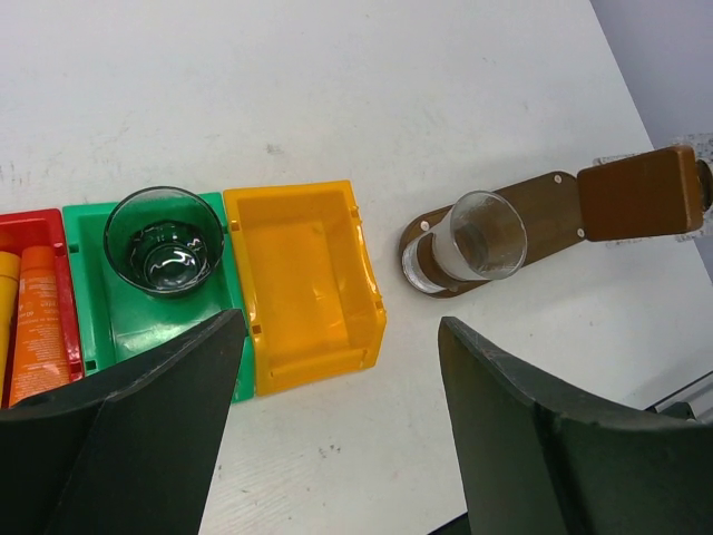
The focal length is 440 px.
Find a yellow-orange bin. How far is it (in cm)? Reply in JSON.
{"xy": [313, 298], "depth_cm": 45.7}
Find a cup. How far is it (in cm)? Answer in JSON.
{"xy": [164, 244], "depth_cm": 37.9}
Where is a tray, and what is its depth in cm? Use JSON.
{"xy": [125, 322], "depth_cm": 39.4}
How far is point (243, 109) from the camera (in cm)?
48.3
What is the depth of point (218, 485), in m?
0.394
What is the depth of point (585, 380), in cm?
56.4
